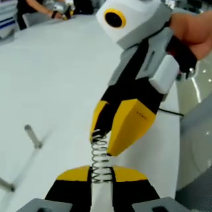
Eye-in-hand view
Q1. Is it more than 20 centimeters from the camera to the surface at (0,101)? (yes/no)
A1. Yes

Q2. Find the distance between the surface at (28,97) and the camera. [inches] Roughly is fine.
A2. Approx. 13 inches

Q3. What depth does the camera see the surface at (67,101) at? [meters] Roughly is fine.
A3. Approx. 0.32 meters

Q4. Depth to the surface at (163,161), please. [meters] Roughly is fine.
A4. Approx. 0.22 meters

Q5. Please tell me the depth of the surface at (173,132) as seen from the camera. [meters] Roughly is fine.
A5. Approx. 0.27 meters

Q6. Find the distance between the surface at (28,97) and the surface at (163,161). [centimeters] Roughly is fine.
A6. Approx. 34 centimeters

